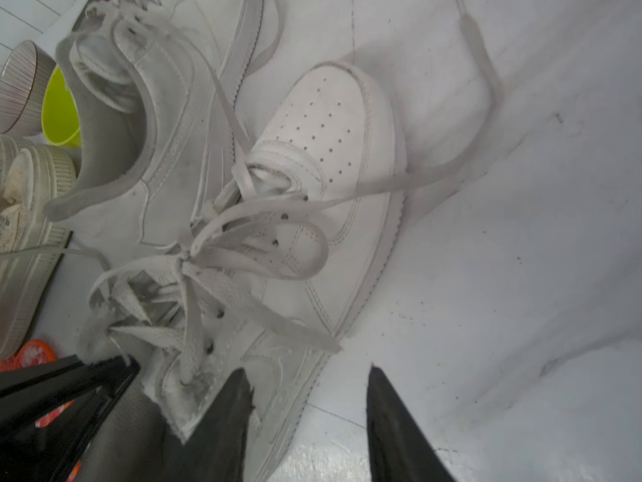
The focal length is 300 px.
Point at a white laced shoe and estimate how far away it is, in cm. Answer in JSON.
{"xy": [245, 265], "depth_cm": 15.3}
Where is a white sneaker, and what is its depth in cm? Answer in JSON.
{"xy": [156, 67], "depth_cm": 19.0}
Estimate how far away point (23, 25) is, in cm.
49.5
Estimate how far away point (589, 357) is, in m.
0.145
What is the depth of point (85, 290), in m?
0.337
